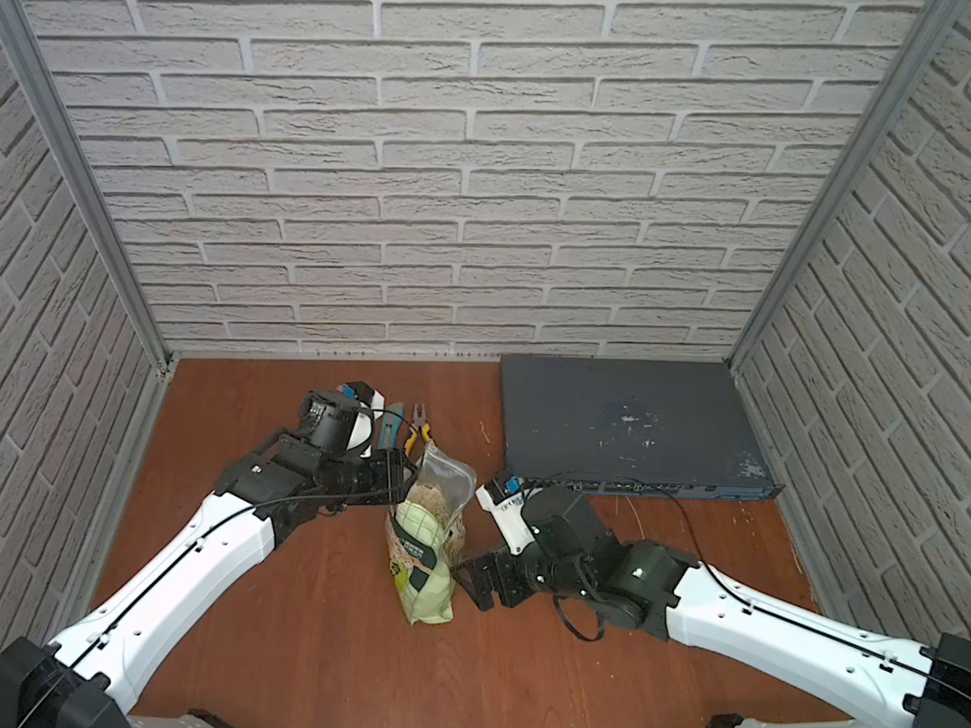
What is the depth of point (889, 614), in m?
0.866
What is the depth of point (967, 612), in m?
0.742
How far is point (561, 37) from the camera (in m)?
0.809
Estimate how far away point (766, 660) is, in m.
0.496
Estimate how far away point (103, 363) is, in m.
1.066
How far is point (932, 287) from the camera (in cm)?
79.5
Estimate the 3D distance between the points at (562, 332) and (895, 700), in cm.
88.3
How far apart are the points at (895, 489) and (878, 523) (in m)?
0.061
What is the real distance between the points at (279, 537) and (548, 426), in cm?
64.3
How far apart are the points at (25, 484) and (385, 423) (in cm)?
56.3
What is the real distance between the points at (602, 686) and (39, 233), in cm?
102.9
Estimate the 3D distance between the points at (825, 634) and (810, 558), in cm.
63.9
